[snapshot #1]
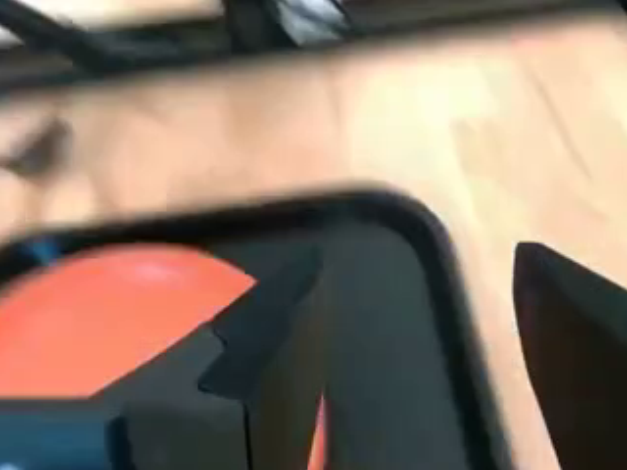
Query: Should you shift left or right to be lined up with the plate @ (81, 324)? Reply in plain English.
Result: The plate @ (81, 324) is positioned to the gripper's left.
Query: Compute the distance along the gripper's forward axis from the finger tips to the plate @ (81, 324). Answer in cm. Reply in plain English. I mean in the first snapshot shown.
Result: The plate @ (81, 324) lies ahead of the gripper tips, along the gripper axis, by 24 centimetres.
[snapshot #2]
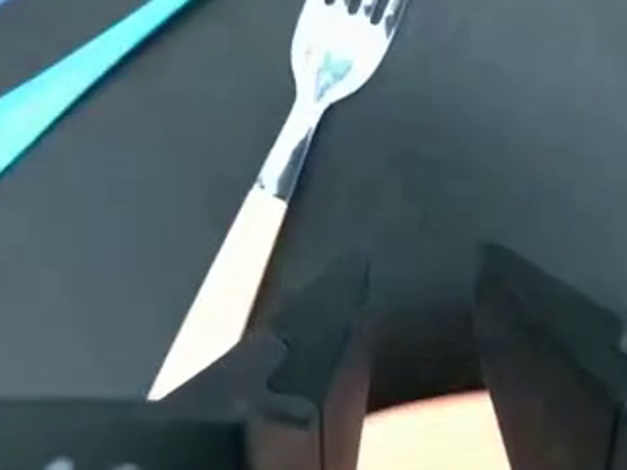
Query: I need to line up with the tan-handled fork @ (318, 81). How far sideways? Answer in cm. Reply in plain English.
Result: The left/right displacement of the tan-handled fork @ (318, 81) relative to the tool tip is 2 centimetres left.
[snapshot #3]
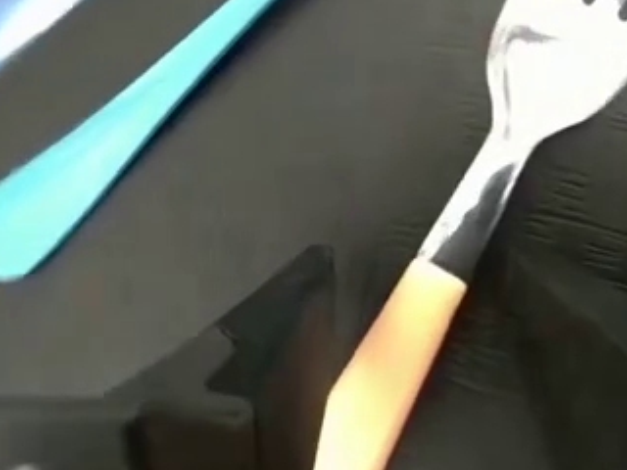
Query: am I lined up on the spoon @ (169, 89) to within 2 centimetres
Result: no
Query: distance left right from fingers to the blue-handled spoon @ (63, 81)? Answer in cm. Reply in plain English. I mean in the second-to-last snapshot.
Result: The off-center distance of the blue-handled spoon @ (63, 81) from the gripper centerline is 9 centimetres left.
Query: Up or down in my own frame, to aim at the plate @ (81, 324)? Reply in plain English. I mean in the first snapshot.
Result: To line up on the plate @ (81, 324), the camera view shows the gripper should go down.
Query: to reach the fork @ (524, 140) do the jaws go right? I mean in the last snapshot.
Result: yes
